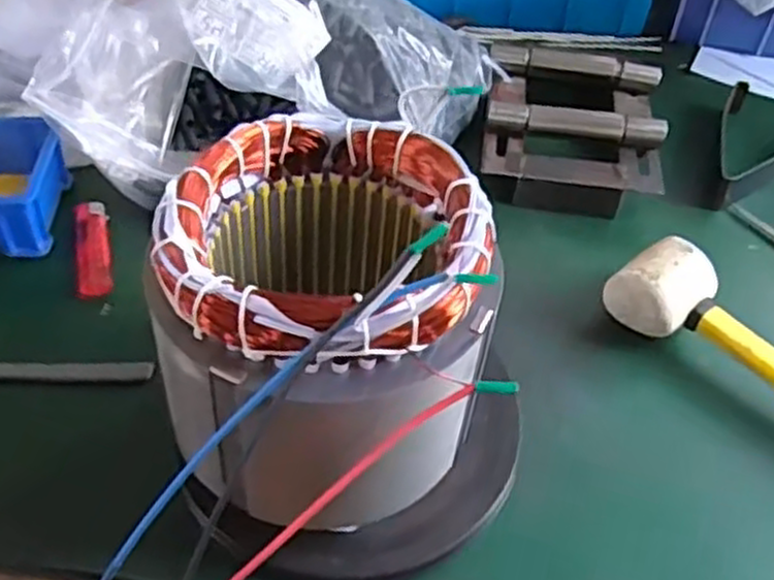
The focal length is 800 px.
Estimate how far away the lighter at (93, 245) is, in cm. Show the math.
Edge pixels: (92, 202), (94, 299)
True size ≈ 6.7 cm
Size in pixels = √((94 − 92)² + (299 − 202)²) = 97 px
Distance = focal length × true size ÷ size in pixels = 800 × 6.7 ÷ 97 = 55.3 cm
